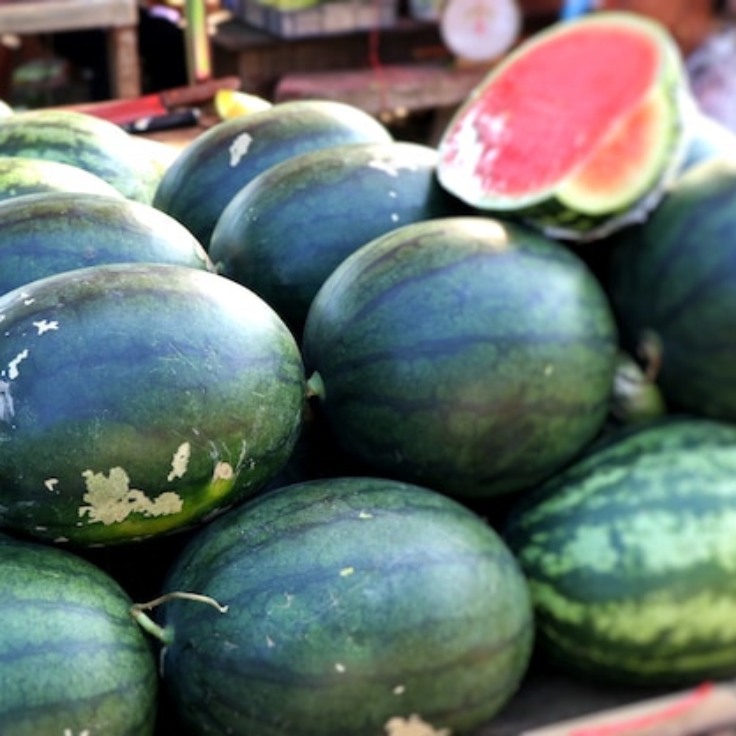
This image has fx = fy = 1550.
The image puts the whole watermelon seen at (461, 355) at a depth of 1.2 m.
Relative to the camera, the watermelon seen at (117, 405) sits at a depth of 1.2 m.
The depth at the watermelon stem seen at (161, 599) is 1.2 m.
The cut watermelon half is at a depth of 1.3 m.
